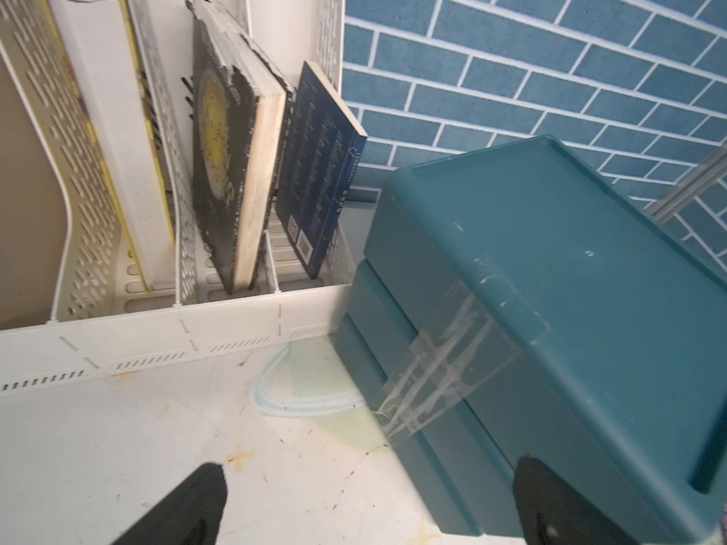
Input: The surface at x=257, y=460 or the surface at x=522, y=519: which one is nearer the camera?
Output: The surface at x=522, y=519.
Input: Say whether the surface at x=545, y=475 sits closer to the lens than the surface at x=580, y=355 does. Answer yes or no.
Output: Yes.
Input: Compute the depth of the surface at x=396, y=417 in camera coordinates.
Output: 273 millimetres.
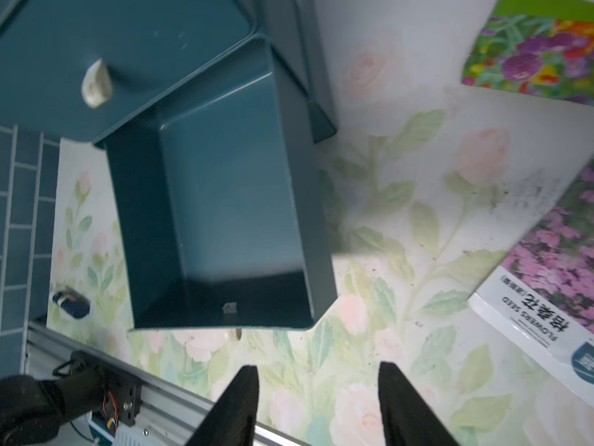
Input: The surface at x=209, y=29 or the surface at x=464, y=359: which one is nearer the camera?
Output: The surface at x=209, y=29.
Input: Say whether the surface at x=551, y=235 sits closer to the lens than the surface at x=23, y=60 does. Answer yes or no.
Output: No.
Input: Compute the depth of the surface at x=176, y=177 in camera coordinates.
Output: 276 millimetres.
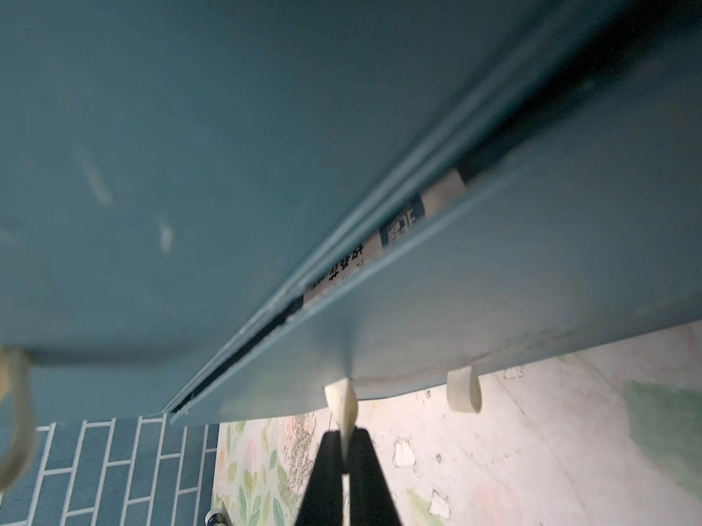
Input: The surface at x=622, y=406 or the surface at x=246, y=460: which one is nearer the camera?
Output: The surface at x=622, y=406.
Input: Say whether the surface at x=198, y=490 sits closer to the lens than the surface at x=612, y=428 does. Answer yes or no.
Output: No.
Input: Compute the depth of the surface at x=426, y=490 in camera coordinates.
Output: 187 millimetres.
